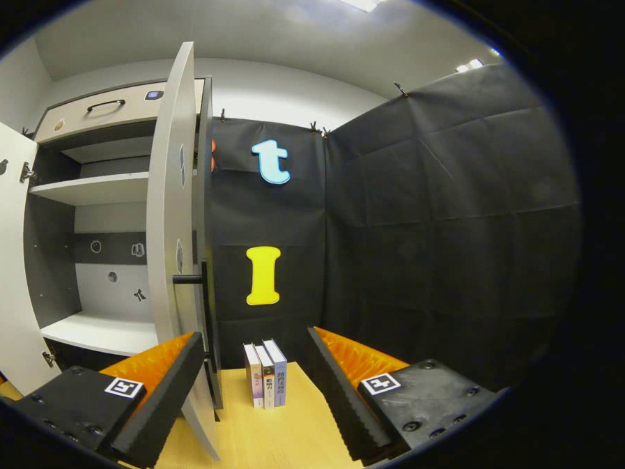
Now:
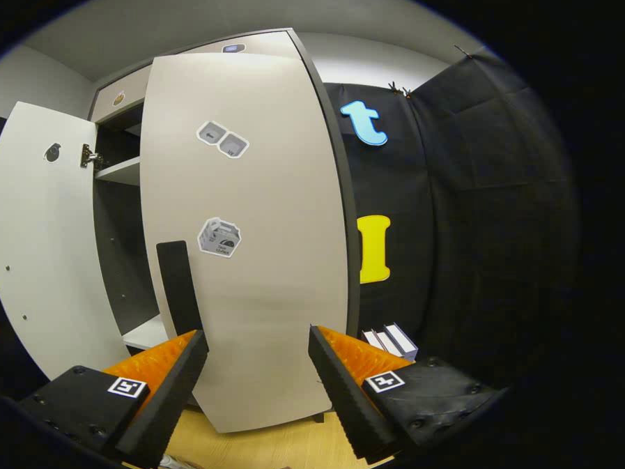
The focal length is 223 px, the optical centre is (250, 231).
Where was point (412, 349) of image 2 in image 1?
[281, 361]
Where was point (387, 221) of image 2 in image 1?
[277, 252]
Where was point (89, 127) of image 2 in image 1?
[32, 146]
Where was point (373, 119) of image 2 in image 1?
[280, 158]
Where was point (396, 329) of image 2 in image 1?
[273, 344]
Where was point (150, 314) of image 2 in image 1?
[63, 314]
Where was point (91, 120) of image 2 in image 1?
[34, 140]
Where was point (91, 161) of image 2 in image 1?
[28, 177]
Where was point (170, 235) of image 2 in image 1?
moved
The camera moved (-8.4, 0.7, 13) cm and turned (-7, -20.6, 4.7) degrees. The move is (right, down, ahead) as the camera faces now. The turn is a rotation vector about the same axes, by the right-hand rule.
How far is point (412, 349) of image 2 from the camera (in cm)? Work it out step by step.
In image 1: (281, 361)
Lens distortion: too large to triangulate
Depth by eye ≈ 35.2 cm
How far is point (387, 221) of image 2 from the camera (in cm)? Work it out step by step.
In image 1: (277, 252)
Lens distortion: too large to triangulate
Depth by eye ≈ 83.9 cm
